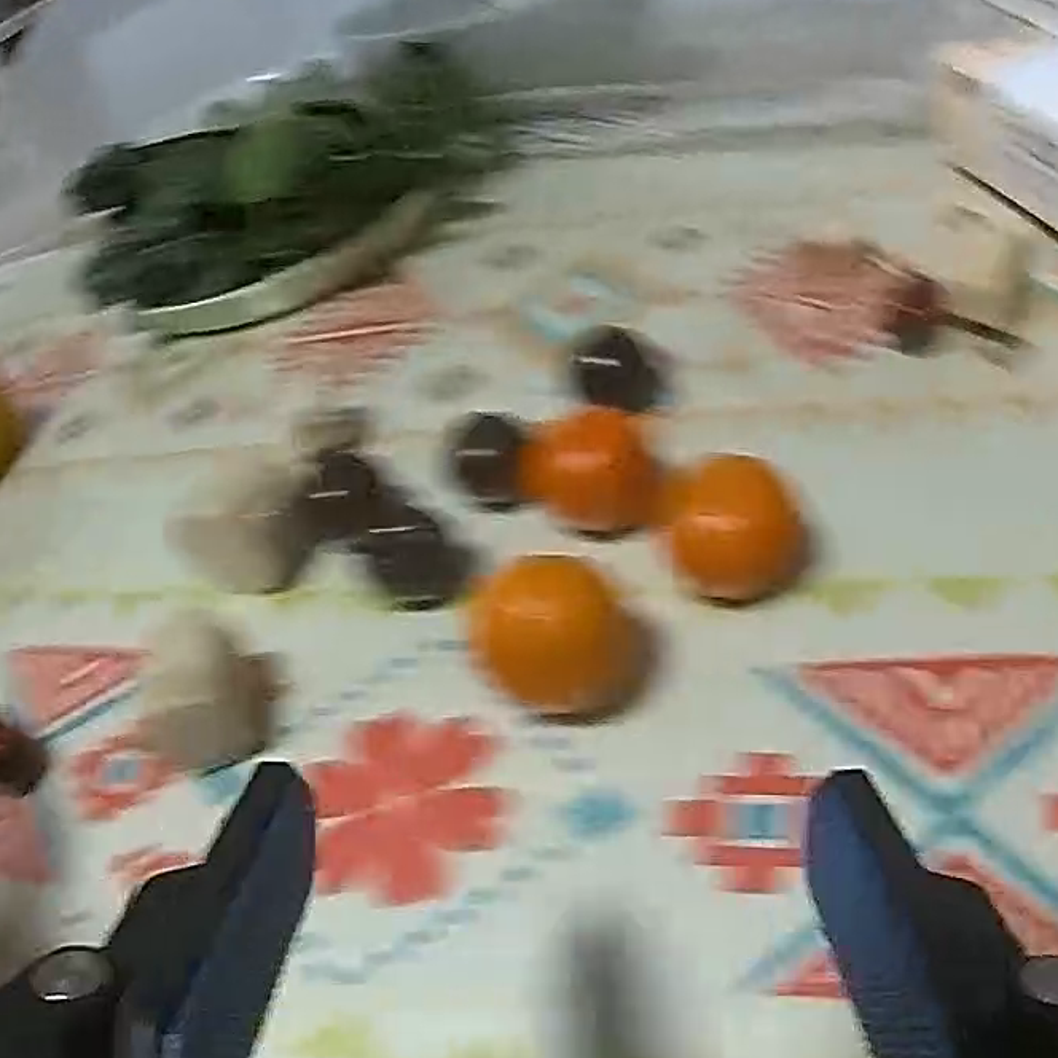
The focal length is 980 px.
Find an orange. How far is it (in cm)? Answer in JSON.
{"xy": [556, 639], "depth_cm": 20.6}
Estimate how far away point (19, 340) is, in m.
0.50
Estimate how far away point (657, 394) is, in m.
0.31
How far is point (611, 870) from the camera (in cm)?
19.3
